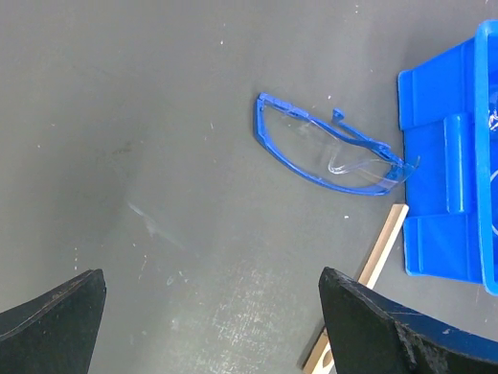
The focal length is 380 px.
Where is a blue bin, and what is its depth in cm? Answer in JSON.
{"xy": [457, 222], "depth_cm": 29.0}
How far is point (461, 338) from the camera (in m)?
0.080
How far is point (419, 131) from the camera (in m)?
0.323
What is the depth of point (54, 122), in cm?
27.0
